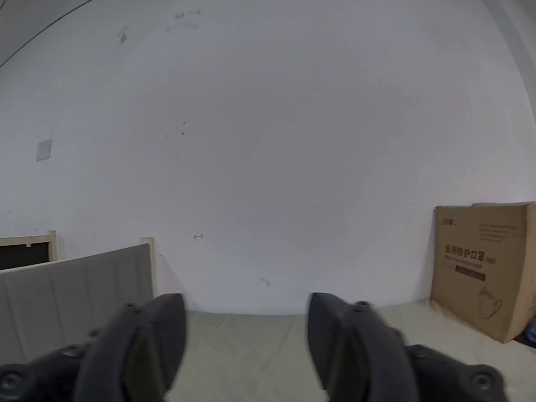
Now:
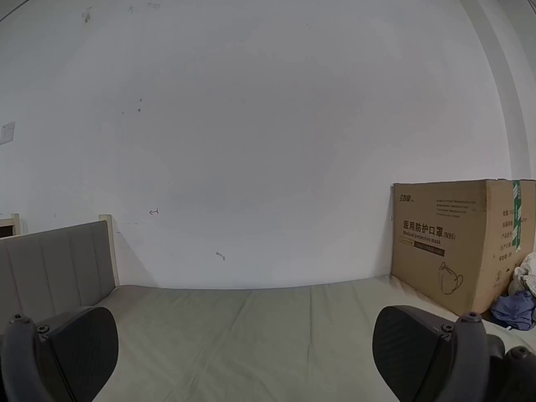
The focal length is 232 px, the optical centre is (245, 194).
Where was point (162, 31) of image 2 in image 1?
[201, 53]
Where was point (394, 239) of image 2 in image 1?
[436, 262]
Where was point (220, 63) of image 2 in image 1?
[263, 86]
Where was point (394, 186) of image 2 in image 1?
[436, 209]
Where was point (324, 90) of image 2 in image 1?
[367, 113]
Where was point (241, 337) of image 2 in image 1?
[289, 366]
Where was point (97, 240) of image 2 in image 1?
[140, 264]
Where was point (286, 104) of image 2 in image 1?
[331, 128]
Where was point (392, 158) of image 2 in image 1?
[434, 180]
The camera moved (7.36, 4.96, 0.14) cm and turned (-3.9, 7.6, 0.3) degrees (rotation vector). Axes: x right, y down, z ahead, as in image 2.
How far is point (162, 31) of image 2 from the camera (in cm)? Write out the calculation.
Match in image 1: (201, 53)
Lens distortion: too large to triangulate
Depth by eye ≈ 112.0 cm
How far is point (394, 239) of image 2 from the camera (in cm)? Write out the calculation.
Match in image 1: (436, 262)
Lens distortion: too large to triangulate
Depth by eye ≈ 108.0 cm
